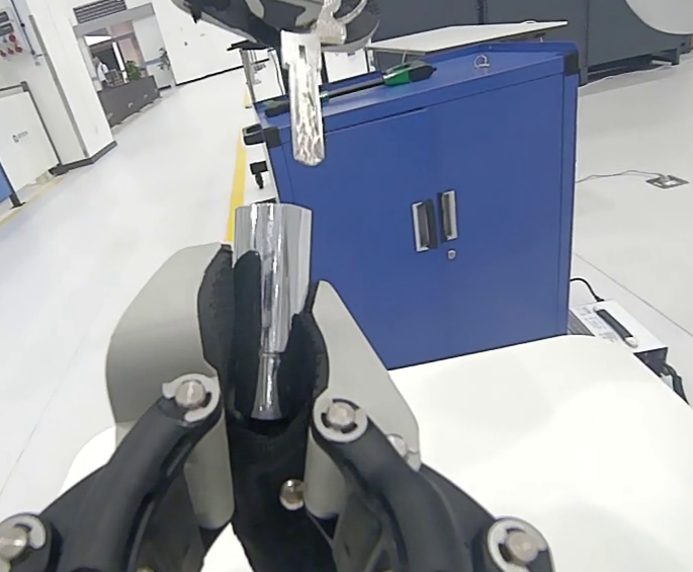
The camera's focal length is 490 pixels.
Operator: How far is point (180, 426) from where the picture was taken? Use millimeters.
Robot: ~78 mm
Operator: Point (58, 150) closer than point (461, 138)? Write 1 for yes and 0 for no.
Robot: 0
Operator: Which is the more distant of point (475, 14) and point (448, 131)?
Robot: Point (475, 14)
Operator: Are the camera and point (549, 87) separated by more than 600 mm? Write 1 for yes and 0 for no.
Robot: 1
Operator: How much is the distance from point (549, 87) to point (180, 426)? Use millimeters.
Robot: ~1110 mm
Operator: Can you measure point (167, 341) to point (58, 150)? Use millimeters.
Robot: ~6426 mm
Operator: Are the camera and point (167, 341) separated by more than 200 mm? Write 1 for yes and 0 for no.
Robot: 0
